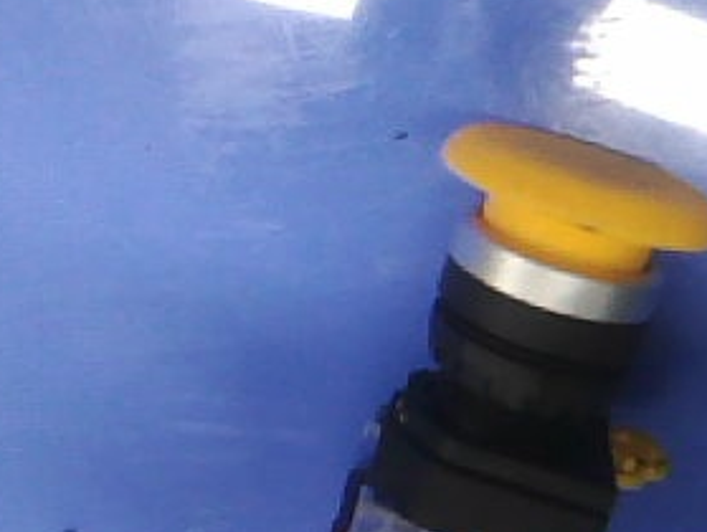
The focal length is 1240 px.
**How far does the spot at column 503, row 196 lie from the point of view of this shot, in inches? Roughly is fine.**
roughly 6 inches

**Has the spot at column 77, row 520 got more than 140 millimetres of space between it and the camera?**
yes

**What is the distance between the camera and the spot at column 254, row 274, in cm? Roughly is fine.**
roughly 20 centimetres

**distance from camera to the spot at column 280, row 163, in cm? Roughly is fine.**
roughly 19 centimetres

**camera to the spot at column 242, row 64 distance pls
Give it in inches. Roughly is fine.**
roughly 8 inches

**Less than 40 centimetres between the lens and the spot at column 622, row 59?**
yes

